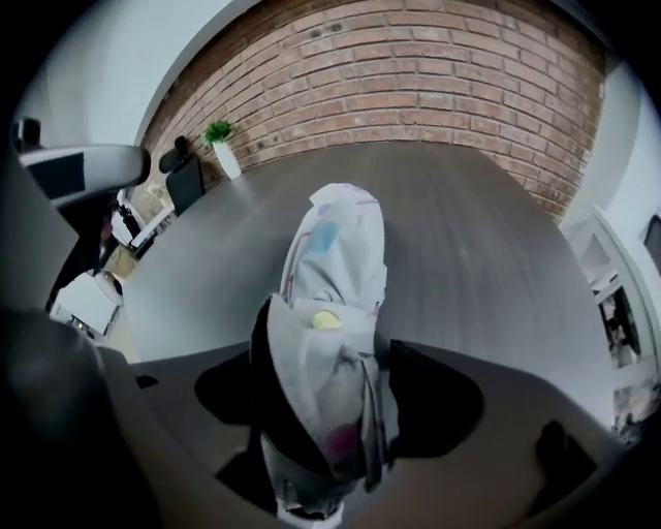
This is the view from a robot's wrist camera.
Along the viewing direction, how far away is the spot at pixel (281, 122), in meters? The depth is 0.511 meters.
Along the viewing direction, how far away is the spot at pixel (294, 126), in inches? Depth: 20.4 inches.
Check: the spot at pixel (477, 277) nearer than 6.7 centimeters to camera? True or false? False.
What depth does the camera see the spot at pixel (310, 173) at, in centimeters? Its depth is about 38.6 centimeters.
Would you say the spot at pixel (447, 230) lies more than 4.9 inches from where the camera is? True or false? True.
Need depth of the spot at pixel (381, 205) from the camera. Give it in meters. 0.223 meters.
